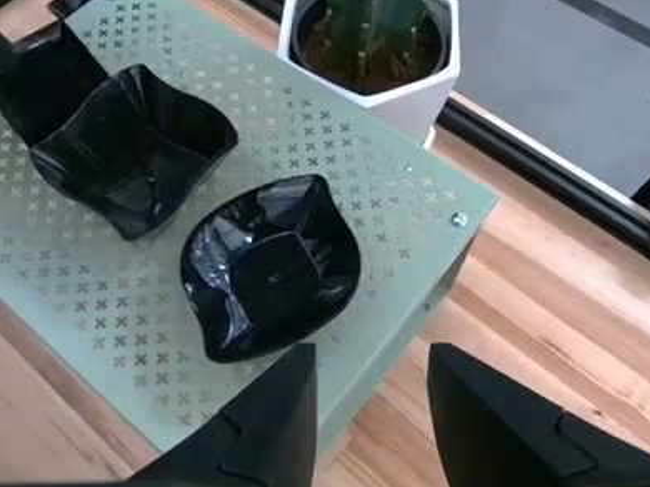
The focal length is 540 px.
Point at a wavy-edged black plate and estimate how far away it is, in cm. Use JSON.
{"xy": [272, 262], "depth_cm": 27.4}
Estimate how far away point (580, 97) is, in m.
1.60
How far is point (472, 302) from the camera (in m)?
0.45
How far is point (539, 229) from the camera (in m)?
0.48
